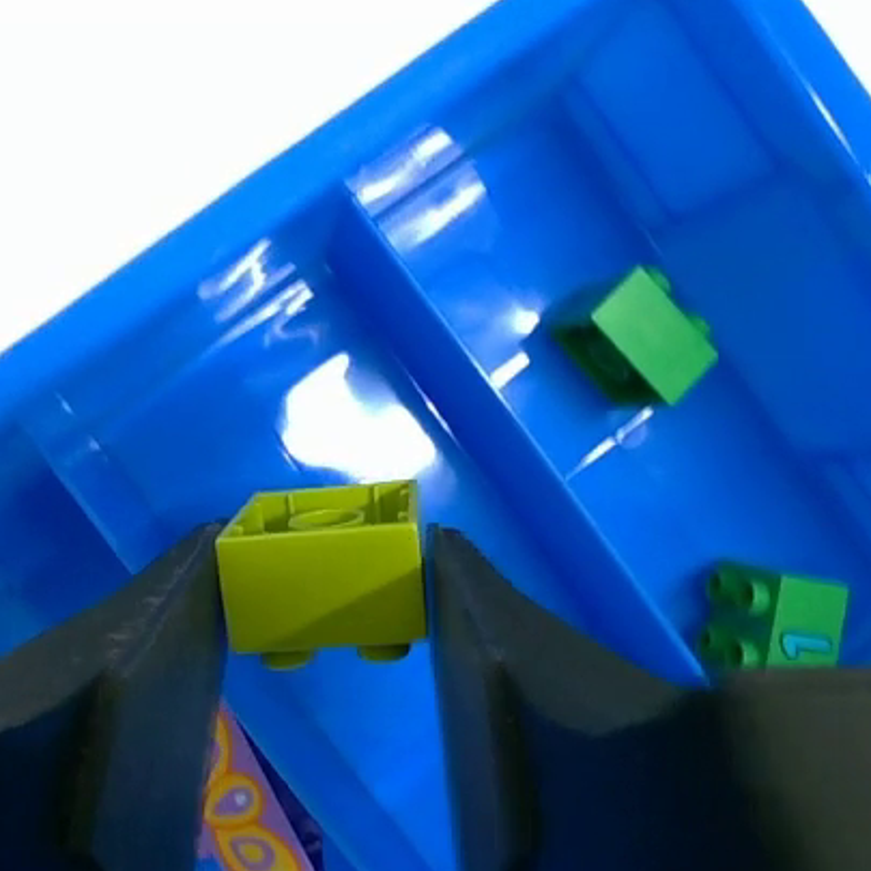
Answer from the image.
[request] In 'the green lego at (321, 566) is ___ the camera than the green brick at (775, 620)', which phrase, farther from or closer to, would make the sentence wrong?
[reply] farther from
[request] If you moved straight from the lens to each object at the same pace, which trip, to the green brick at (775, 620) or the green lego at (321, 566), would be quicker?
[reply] the green lego
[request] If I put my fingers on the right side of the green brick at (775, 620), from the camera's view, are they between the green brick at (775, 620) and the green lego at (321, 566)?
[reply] no
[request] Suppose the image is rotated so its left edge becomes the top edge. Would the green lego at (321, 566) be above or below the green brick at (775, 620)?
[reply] above
